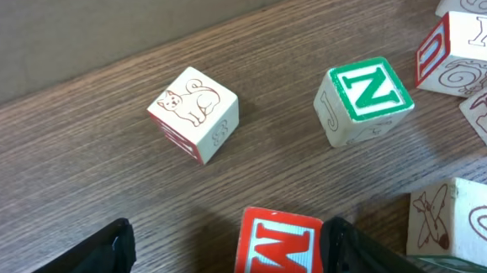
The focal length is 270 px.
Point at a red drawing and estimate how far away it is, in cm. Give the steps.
Pixel: (193, 105)
Endpoints: (178, 116), (201, 82)
Size in pixels = sqrt((201 - 178)^2 + (116 - 82)^2) = 41 px
Real size ≈ 1.9 cm
Depth = focal length * real size / size in pixels = 270 * 1.9 / 41 = 12.5 cm
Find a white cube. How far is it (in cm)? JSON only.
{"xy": [454, 212], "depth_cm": 10.0}
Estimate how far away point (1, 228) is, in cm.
14.0
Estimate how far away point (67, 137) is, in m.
0.160
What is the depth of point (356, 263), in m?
0.077
